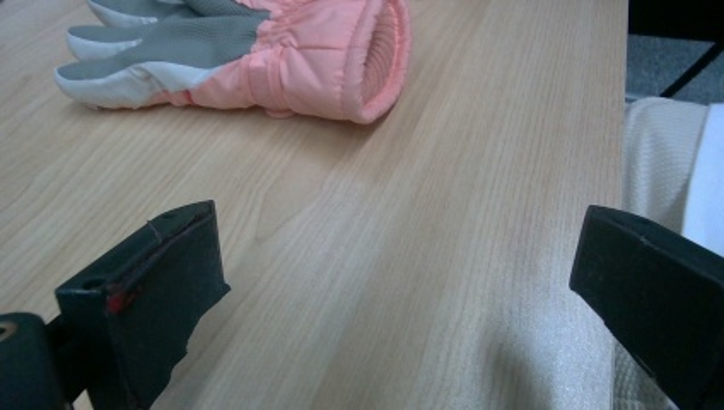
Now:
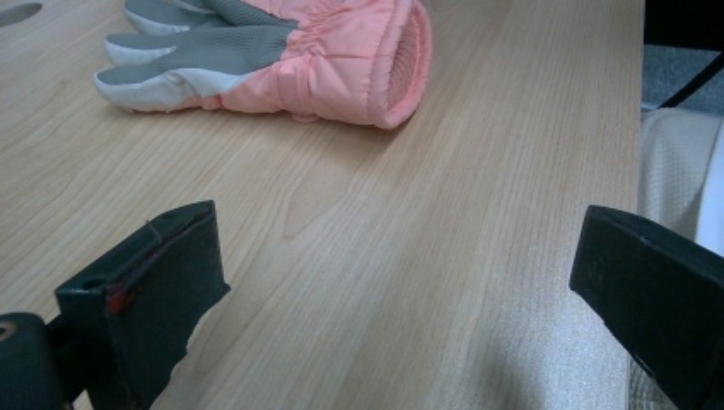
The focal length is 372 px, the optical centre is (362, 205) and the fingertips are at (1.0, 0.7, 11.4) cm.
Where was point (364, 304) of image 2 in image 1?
[338, 310]
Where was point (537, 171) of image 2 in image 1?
[519, 166]
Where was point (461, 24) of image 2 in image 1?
[443, 13]
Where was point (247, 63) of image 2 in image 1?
[216, 55]
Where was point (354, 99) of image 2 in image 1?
[327, 93]
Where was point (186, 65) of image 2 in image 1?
[153, 59]
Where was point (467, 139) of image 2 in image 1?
[447, 133]
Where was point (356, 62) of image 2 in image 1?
[328, 53]
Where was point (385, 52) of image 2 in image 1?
[358, 42]
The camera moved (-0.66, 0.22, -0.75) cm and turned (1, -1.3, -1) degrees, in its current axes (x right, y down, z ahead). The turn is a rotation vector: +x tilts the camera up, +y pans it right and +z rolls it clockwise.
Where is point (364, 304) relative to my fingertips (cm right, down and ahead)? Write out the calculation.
Same point in image 1: (338, 310)
Lens distortion: small
Without the rotation = (338, 310) rotated by (-1, 1.3, 1) degrees = (344, 317)
Disparity in x = 344 − 364 = -20 px
Pixels from centre = 344 − 362 = -18 px
Depth = (focal length × move right − pixels from centre × move ahead) / disparity = (372 × (-0.66) − (-18) × (-0.75)) / (-20) = (-245.52 − 13.5) / (-20) = -259.02 / (-20) = 13.0 cm
Right of the camera = (x − centre x) × depth / focal length = (364 − 362) × 13.0 / 372 = 0.1 cm
Down from the camera = (y − centre y) × depth / focal length = (304 − 205) × 13.0 / 372 = 3.5 cm
From the fingertips = (right, down, depth) − fingertips = (0.1, 3.5, 13.0) − (1.0, 0.7, 11.4) = (-0.9, 2.8, 1.6) cm
Between the fingers? no
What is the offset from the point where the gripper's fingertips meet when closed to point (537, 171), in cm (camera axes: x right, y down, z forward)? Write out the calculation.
Same point in image 1: (519, 166)
Lens distortion: small
Without the rotation = (519, 166) rotated by (-1, 1.3, 1) degrees = (529, 175)
Disparity in x = 529 − 537 = -8 px, too small to triangulate
Estimated depth ≈ 16.6 cm
Right of the camera = (x − centre x) × depth / focal length = (537 − 362) × 16.6 / 372 = 7.8 cm
Down from the camera = (y − centre y) × depth / focal length = (171 − 205) × 16.6 / 372 = -1.5 cm
From the fingertips = (right, down, depth) − fingertips = (7.8, -1.5, 16.6) − (1.0, 0.7, 11.4) = (6.8, -2.2, 5.2) cm
Between the fingers? no
